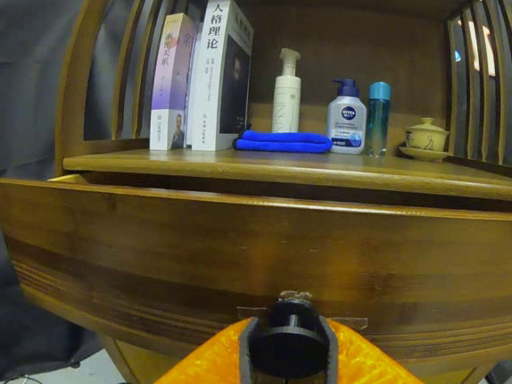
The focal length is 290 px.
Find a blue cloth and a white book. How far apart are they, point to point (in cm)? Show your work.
Blue cloth: at (291, 143), depth ≈ 39.9 cm
White book: at (219, 82), depth ≈ 34.4 cm
Difference in the image plane ≈ 12.7 cm
Depth difference = 39.9 - 34.4 = 5.5 cm
Straight-line distance = √(difference in the image plane² + depth difference²) = √(12.7² + 5.5²) = 13.8 cm
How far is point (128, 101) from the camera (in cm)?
36.8
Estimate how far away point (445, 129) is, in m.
0.520
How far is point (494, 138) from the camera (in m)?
0.361
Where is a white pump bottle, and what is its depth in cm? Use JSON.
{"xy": [286, 85], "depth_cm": 43.1}
